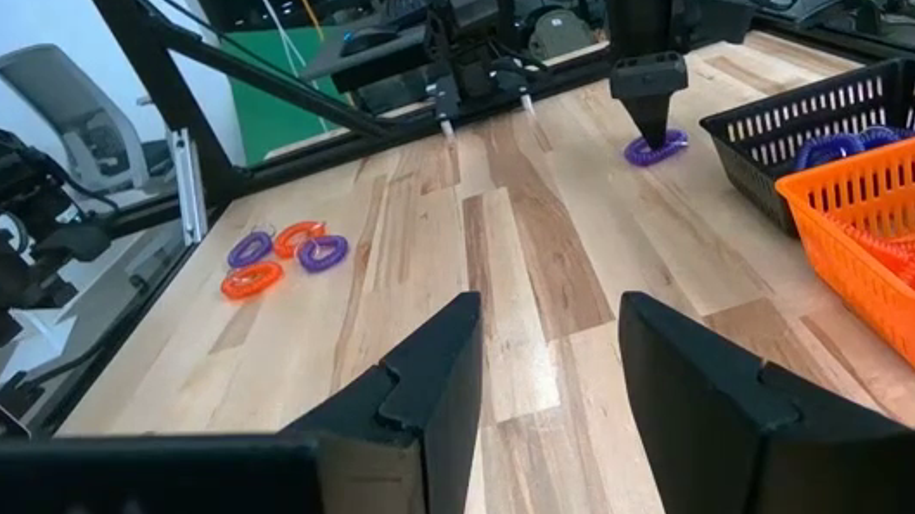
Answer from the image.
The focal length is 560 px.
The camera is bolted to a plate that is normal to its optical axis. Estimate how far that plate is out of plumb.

30°.

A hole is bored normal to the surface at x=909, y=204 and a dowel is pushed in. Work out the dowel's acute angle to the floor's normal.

82°.

